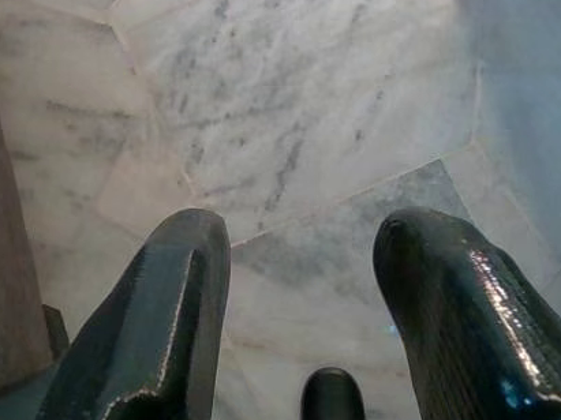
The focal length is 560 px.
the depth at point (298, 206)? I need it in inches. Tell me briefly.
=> Along the camera's viewing axis, point (298, 206) is 26.5 inches out.
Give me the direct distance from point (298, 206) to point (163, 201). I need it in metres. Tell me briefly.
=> The actual distance between point (298, 206) and point (163, 201) is close to 0.167 metres.
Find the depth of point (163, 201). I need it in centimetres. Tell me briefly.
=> Measured from the camera, point (163, 201) is 68.4 centimetres away.
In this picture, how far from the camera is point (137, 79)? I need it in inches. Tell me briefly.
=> The camera sees point (137, 79) at a depth of 27.7 inches.
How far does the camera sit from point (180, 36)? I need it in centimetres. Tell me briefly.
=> The z-distance from the camera to point (180, 36) is 70.4 centimetres.
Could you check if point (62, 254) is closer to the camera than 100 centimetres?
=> yes
